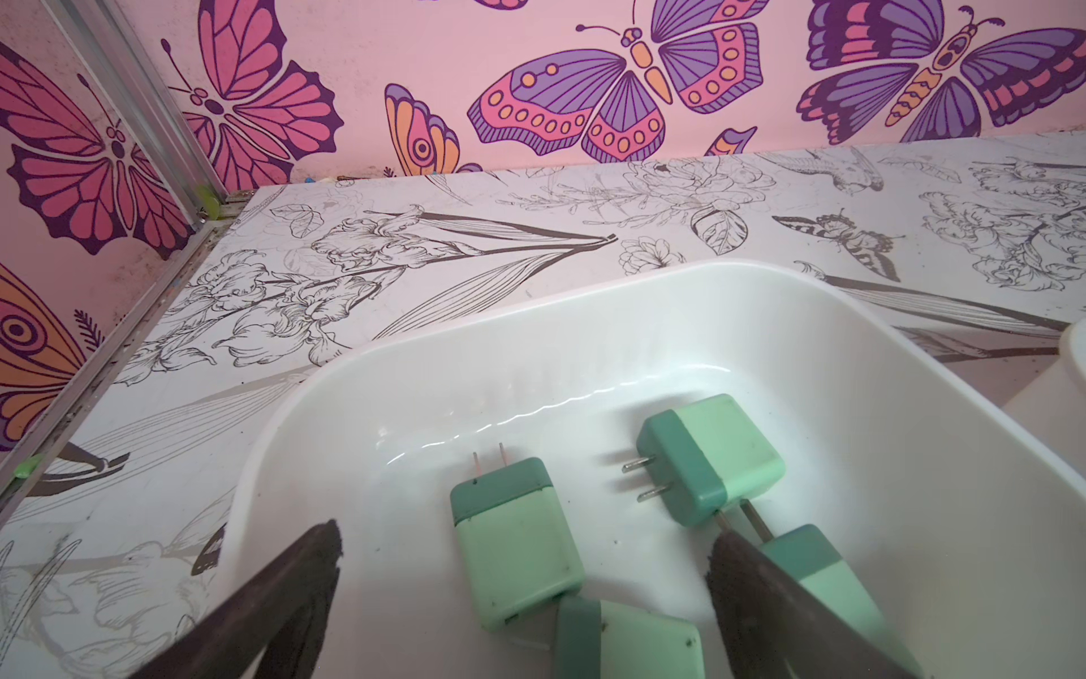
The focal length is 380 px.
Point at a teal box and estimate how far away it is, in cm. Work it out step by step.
Pixel: (518, 550)
Edges: (464, 561), (567, 524)
Span in pixels = √((567 − 464)² + (561 − 524)²) = 109 px
Real span ≈ 4.0 cm
Depth = focal length × real span / span in pixels = 380 × 4.0 / 109 = 13.9 cm
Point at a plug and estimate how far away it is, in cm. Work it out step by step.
Pixel: (612, 640)
Edges: (555, 637), (699, 637)
Span in pixels = 699 − 555 = 144 px
Real span ≈ 4.6 cm
Depth = focal length × real span / span in pixels = 380 × 4.6 / 144 = 12.1 cm
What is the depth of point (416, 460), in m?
0.190
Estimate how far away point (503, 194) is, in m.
0.370
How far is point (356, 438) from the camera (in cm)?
17.1
